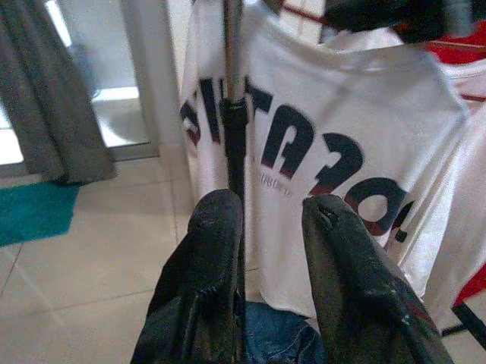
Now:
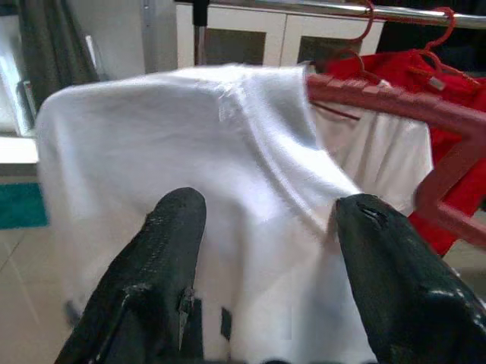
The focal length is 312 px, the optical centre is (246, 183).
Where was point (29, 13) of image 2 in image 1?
out of view
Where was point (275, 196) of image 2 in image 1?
moved
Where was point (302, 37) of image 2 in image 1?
out of view
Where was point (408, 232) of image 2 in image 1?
on the gripper
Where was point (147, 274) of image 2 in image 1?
on the gripper
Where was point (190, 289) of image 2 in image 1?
on the gripper
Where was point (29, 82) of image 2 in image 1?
out of view
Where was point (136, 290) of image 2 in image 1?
on the gripper
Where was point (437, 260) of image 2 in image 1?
on the gripper
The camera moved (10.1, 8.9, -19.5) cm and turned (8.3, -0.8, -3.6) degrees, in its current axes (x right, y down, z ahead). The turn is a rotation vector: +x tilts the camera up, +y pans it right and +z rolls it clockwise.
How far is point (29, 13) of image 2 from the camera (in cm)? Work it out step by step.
In image 1: out of view, so can't triangulate
Estimated depth ≈ 91.6 cm
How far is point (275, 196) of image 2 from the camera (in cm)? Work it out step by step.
In image 1: it moved, so can't triangulate
Estimated depth ≈ 10.8 cm
